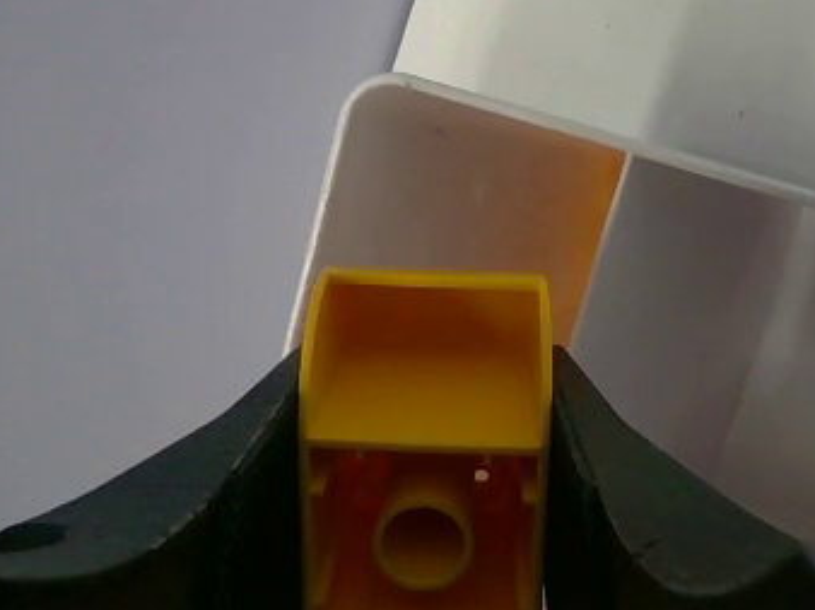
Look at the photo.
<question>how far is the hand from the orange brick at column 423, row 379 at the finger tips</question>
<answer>0.024 meters</answer>
